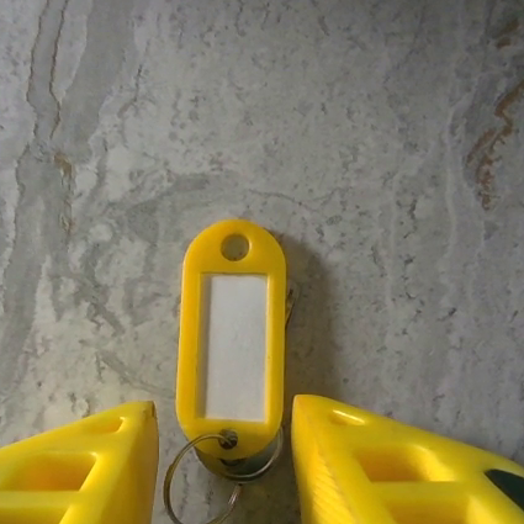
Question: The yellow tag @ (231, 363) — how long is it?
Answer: In real life, the yellow tag @ (231, 363) is about 4.9 centimeters long.

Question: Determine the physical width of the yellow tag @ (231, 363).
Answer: To grasp the yellow tag @ (231, 363), the gripper must open about 2.1 centimeters.

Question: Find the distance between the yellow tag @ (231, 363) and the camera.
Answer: The camera sees the yellow tag @ (231, 363) at a depth of 10.0 centimeters.

